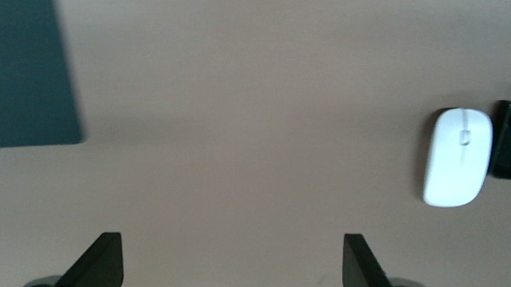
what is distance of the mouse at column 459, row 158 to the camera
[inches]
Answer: 15.1 in.
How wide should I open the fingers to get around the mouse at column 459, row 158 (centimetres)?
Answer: 6.1 cm.
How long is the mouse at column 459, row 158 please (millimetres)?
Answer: 110 mm.
